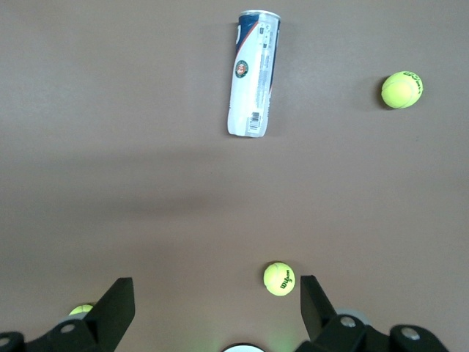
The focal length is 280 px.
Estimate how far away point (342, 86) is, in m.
0.56
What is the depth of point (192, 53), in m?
0.55
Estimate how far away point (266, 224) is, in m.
0.63
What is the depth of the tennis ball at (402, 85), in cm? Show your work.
Actual span ≈ 6.5 cm
Edges: (402, 71), (402, 108)
Apparent span = 108 - 71 = 37 px
Depth = focal length × actual span / apparent span = 280 × 6.5 / 37 = 49.2 cm
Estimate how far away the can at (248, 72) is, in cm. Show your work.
Actual span ≈ 6.8 cm
Edges: (233, 71), (272, 75)
Apparent span = √((272 - 233)² + (75 - 71)²) = 39 px
Depth = focal length × actual span / apparent span = 280 × 6.8 / 39 = 48.8 cm
